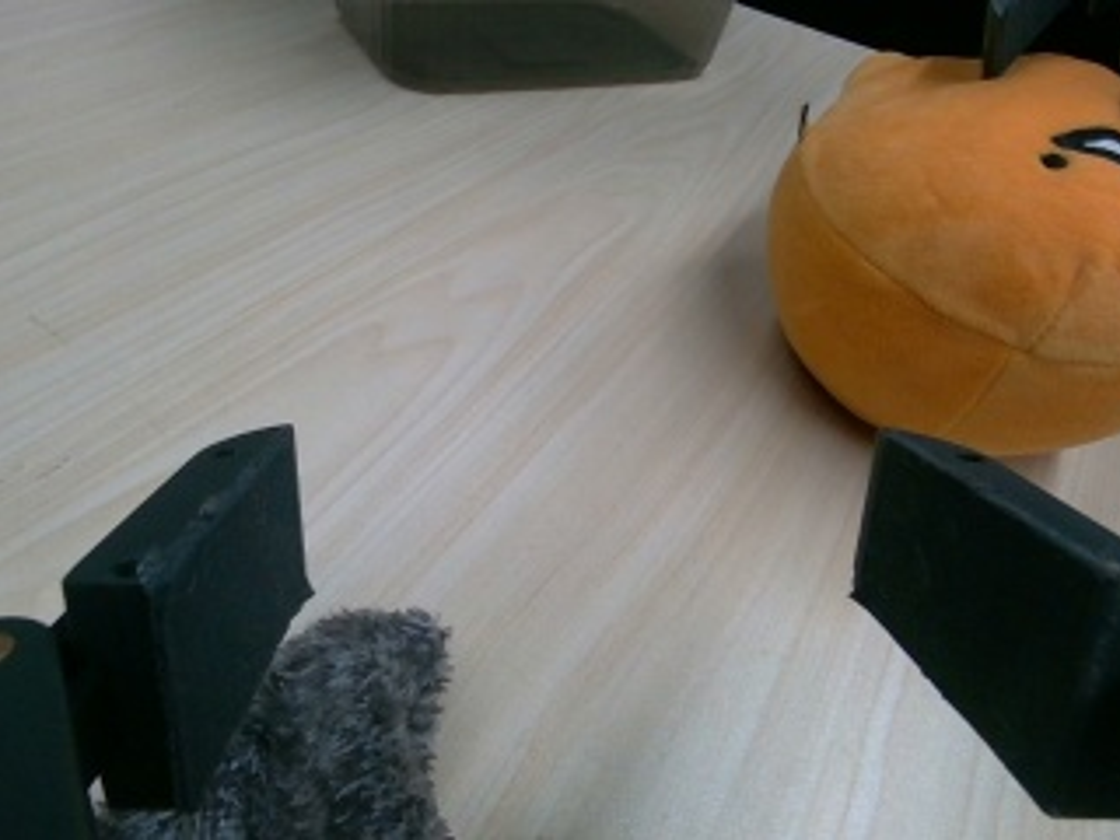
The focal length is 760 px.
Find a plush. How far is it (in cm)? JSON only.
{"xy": [1013, 225], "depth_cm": 18.0}
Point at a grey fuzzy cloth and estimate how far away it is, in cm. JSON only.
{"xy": [327, 764], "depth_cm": 11.2}
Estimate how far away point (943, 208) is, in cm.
18.9
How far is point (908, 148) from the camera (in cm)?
20.0
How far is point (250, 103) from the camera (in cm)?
34.2
